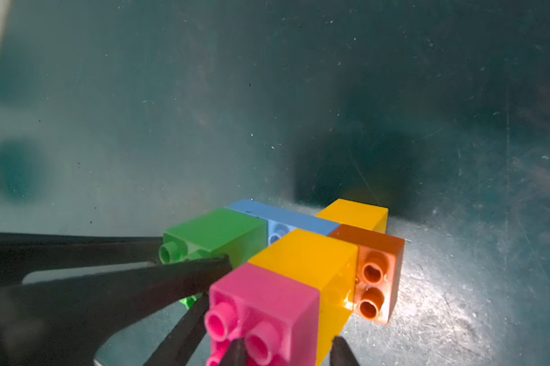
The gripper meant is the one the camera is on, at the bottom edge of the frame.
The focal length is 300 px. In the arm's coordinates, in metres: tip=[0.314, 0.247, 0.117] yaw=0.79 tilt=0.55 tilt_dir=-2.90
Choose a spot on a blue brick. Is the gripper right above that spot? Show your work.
Blue brick: at (284, 220)
Going straight down, the gripper lands at: (280, 359)
Error right in the picture ≈ -0.027 m
Error up in the picture ≈ 0.024 m
Picture right, in the arm's axes = (cos(yaw), sin(yaw)) = (cos(0.79), sin(0.79)) = (0.704, 0.710)
Picture up, in the arm's axes = (-sin(yaw), cos(yaw)) = (-0.710, 0.704)
Move = error right · picture right + error up · picture up = -0.027 · (0.704, 0.710) + 0.024 · (-0.710, 0.704) = (-0.036, -0.002) m
Goal = tip + move = (0.314, 0.247) + (-0.036, -0.002) = (0.278, 0.245) m
Distance to move = √((-0.036)² + (-0.002)²) = 0.036 m
Lined up (within 0.02 m)? 0.036 ≥ 0.02, so no
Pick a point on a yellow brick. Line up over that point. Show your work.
Yellow brick: at (350, 213)
Going straight down, the gripper lands at: (280, 359)
Error right in the picture ≈ -0.001 m
Error up in the picture ≈ 0.025 m
Picture right, in the arm's axes = (cos(yaw), sin(yaw)) = (cos(0.79), sin(0.79)) = (0.704, 0.710)
Picture up, in the arm's axes = (-sin(yaw), cos(yaw)) = (-0.710, 0.704)
Move = error right · picture right + error up · picture up = -0.001 · (0.704, 0.710) + 0.025 · (-0.710, 0.704) = (-0.018, 0.017) m
Goal = tip + move = (0.314, 0.247) + (-0.018, 0.017) = (0.296, 0.264) m
Distance to move = √((-0.018)² + 0.017²) = 0.025 m
Lined up already (within 0.02 m)? 0.025 ≥ 0.02, so no
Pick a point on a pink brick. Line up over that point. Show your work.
Pink brick: at (263, 310)
Going straight down, the gripper lands at: (280, 359)
Error right in the picture ≈ -0.001 m
Error up in the picture ≈ 0.020 m
Picture right, in the arm's axes = (cos(yaw), sin(yaw)) = (cos(0.79), sin(0.79)) = (0.704, 0.710)
Picture up, in the arm's axes = (-sin(yaw), cos(yaw)) = (-0.710, 0.704)
Move = error right · picture right + error up · picture up = -0.001 · (0.704, 0.710) + 0.020 · (-0.710, 0.704) = (-0.015, 0.013) m
Goal = tip + move = (0.314, 0.247) + (-0.015, 0.013) = (0.299, 0.260) m
Distance to move = √((-0.015)² + 0.013²) = 0.01985 m
Lined up already (within 0.02 m)? 0.01985 < 0.02, so yes
